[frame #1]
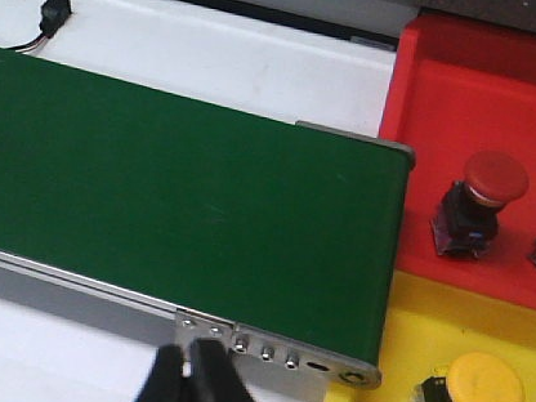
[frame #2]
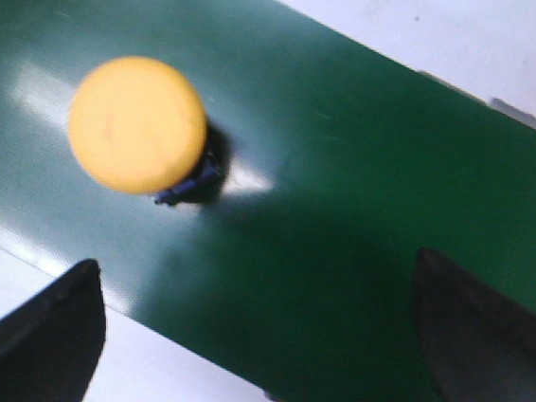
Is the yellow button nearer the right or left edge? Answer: left
